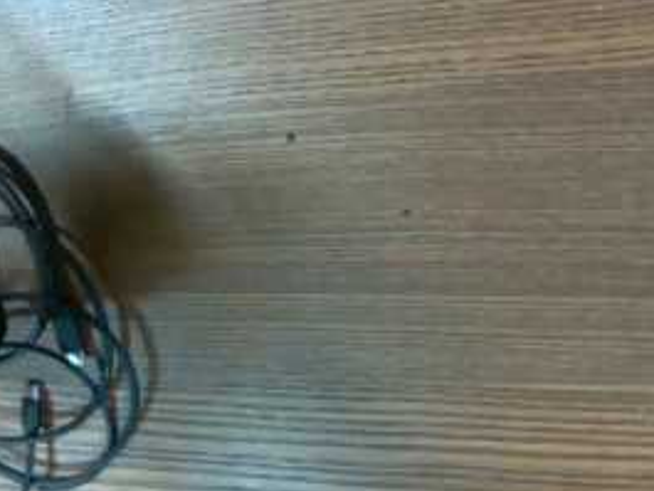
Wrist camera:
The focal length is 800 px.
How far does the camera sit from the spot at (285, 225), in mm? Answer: 327 millimeters
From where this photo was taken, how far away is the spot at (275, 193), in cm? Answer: 32.4 centimeters
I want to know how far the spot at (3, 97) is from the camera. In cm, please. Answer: 34.8 centimeters
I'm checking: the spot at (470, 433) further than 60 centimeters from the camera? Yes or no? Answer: no
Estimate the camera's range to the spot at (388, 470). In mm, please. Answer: 343 millimeters
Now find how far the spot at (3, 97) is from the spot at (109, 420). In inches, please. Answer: 6.1 inches
